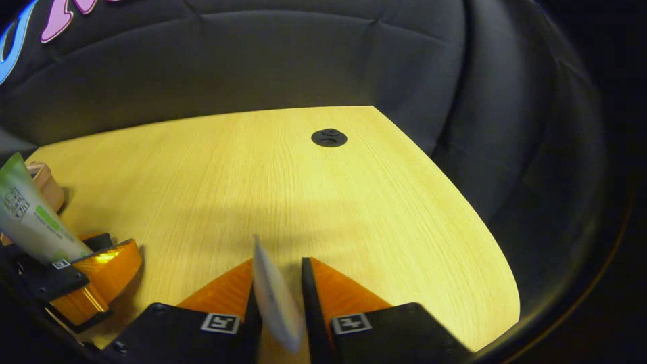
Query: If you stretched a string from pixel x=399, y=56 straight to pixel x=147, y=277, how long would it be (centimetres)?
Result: Roughly 53.0 cm.
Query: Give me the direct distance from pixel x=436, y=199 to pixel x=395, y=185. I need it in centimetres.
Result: Roughly 5.3 cm.
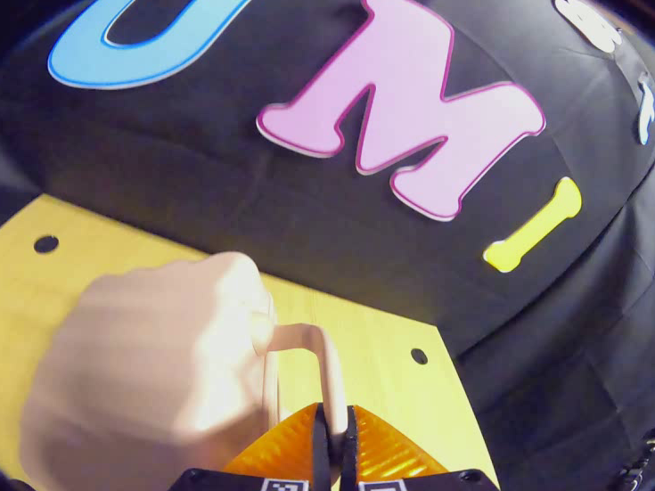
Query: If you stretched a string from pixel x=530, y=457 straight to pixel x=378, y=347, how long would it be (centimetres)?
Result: Roughly 77.9 cm.
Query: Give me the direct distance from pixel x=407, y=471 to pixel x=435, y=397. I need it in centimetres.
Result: Roughly 57.8 cm.
